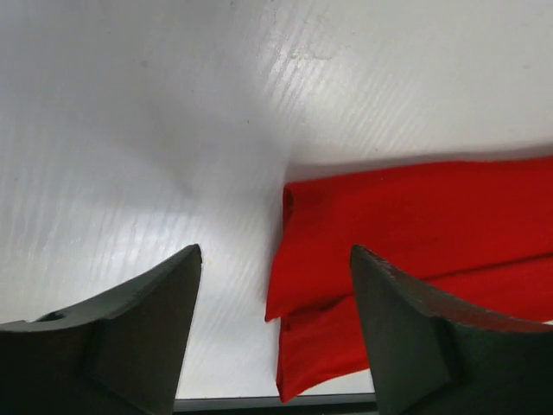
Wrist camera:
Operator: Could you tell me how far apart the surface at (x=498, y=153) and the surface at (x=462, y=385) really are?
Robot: roughly 17.8 cm
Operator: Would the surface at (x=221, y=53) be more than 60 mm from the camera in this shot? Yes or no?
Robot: Yes.
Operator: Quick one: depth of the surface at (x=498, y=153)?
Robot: About 19.6 cm.
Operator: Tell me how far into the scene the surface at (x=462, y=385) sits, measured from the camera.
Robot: 6.1 cm.
